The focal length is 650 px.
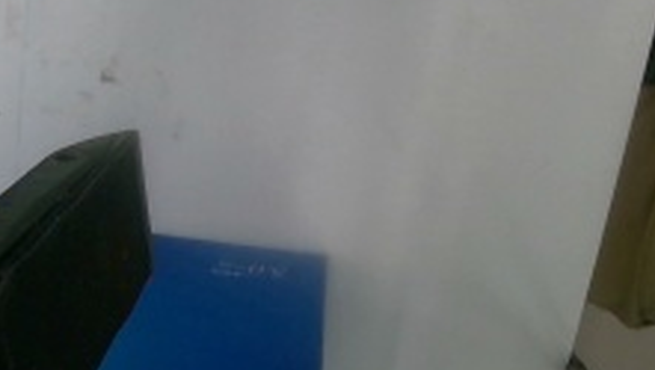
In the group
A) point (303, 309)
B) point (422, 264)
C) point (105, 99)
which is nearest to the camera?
point (303, 309)

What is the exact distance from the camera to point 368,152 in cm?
31.3

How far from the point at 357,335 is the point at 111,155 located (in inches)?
10.57

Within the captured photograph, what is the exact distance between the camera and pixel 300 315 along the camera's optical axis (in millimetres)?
275

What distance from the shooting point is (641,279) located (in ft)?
1.505

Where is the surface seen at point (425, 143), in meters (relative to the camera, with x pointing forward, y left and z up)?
(0.313, -0.048, 0.021)

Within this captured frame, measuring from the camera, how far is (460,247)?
0.328 meters

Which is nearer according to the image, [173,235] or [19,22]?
[19,22]

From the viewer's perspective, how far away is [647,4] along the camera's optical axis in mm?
295

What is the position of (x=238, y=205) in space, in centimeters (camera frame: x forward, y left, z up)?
(32.0, 4.3, -0.9)

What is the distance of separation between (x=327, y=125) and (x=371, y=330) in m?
0.110

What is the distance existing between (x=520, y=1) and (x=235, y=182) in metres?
0.161

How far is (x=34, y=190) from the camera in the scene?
0.081 m

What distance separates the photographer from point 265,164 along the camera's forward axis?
1.030 feet

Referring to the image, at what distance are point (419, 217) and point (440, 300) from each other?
46 millimetres

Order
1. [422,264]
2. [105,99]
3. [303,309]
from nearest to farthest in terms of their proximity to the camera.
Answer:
[303,309] < [105,99] < [422,264]

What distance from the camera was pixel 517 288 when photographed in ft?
1.101

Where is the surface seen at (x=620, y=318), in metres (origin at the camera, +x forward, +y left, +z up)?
(0.506, -0.230, -0.104)

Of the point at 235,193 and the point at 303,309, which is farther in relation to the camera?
the point at 235,193

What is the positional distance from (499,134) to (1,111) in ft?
0.777

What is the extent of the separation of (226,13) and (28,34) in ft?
0.299

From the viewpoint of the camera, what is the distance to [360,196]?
0.320 meters
